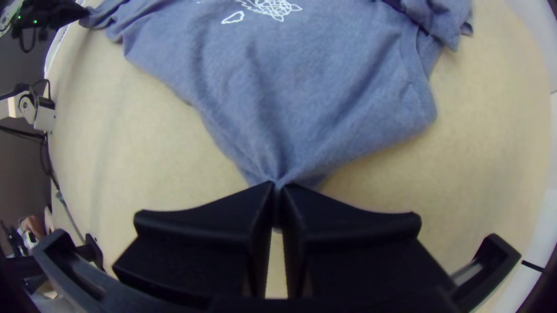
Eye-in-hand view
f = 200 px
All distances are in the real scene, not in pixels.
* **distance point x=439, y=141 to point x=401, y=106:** 0.048 m.
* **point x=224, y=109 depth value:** 0.126 m.
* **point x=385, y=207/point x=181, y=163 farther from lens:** Point x=181, y=163.
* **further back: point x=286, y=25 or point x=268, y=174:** Point x=286, y=25.
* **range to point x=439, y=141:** 0.119 m.
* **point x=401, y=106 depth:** 0.118 m.
